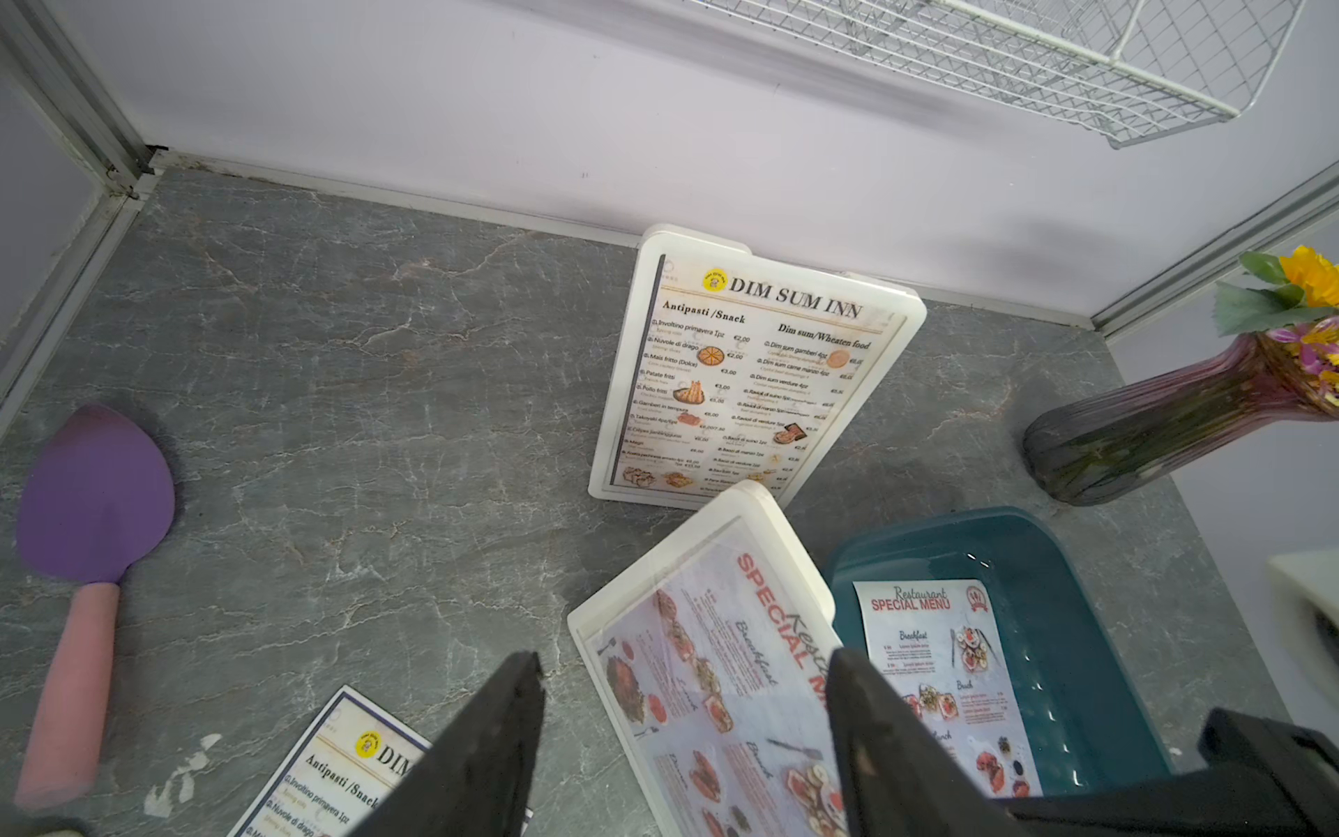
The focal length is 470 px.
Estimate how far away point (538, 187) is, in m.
0.48
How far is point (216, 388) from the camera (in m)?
0.34
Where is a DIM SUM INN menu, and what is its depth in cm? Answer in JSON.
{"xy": [760, 347], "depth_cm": 28.4}
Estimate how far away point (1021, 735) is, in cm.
39.5
